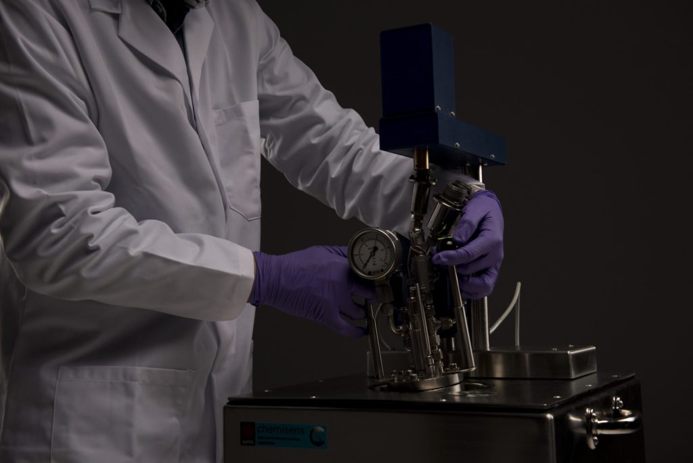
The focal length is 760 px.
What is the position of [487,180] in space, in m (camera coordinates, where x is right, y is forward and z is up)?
(0.42, 2.28, 0.15)

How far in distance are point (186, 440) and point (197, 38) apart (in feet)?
2.04

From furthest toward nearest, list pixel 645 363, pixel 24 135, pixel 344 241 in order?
1. pixel 344 241
2. pixel 645 363
3. pixel 24 135

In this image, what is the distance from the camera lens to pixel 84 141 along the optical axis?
3.21 feet

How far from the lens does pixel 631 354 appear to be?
2.08 metres

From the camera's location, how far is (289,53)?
1508 mm

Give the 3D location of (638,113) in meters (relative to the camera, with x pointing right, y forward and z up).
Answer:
(0.81, 2.11, 0.33)

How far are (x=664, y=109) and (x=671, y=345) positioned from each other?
25.3 inches

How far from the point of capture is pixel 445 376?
964 mm

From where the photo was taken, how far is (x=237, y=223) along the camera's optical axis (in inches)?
47.4

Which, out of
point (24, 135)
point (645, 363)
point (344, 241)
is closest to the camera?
point (24, 135)

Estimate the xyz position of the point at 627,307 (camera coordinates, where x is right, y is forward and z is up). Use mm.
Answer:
(776, 2094, -211)

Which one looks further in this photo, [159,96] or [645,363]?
[645,363]

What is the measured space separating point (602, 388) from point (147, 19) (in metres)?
0.83

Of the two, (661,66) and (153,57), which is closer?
(153,57)

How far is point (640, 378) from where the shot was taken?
81.4 inches

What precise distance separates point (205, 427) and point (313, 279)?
27cm

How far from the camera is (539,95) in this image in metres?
2.23

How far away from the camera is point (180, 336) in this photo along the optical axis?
3.48 ft

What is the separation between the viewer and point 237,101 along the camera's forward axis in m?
1.28

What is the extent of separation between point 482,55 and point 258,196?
1271mm

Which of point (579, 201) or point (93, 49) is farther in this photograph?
point (579, 201)

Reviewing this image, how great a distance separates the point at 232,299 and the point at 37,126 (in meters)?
0.33
